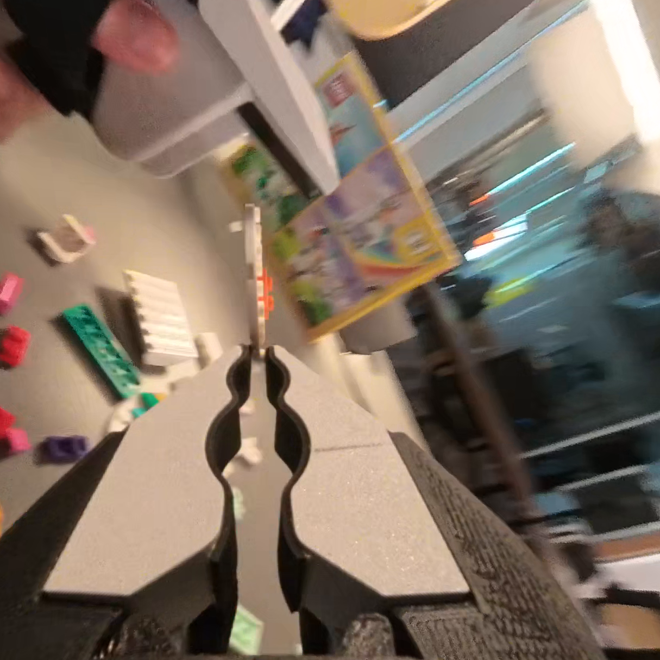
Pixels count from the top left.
What's the camera's distance to the white ribbed block near (162, 319)? Answer in a sentence.
The white ribbed block near (162, 319) sits about 0.222 metres away.

How far from the white ribbed block near (162, 319) is the yellow box near (353, 234)? Tell me briefly.
Around 0.217 metres.

In this photo, does the yellow box near (353, 234) lie less than 0.7 metres from the point the shot was taken from?
yes

Which is the far one, the surface at (628, 51) or the thin white plate near (253, 279)? Answer in a sentence.
I think the surface at (628, 51).

The surface at (465, 431) is less than 5.6 metres from camera, true?
yes

Is the green strip near (100, 350) out past 0.09 metres from the camera?
yes

